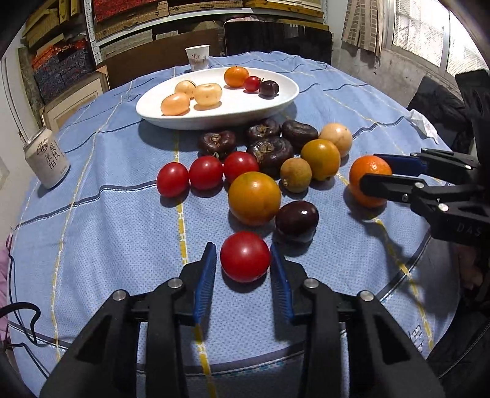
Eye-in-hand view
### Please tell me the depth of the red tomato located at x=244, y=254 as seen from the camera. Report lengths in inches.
4.0in

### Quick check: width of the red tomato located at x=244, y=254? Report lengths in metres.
0.029m

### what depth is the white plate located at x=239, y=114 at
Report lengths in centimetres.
18.0cm

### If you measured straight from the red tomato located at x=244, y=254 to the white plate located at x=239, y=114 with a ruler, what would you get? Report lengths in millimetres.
144mm

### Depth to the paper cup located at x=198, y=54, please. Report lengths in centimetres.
41.0cm

